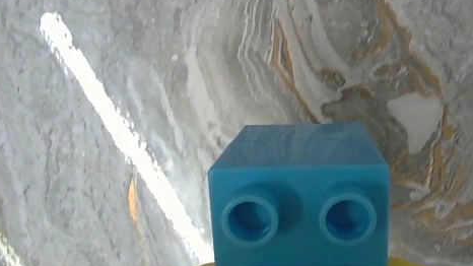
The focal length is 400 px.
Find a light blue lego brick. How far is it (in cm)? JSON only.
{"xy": [298, 192], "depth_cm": 7.4}
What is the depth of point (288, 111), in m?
0.144
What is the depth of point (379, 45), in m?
0.138
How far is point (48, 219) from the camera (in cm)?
15.8
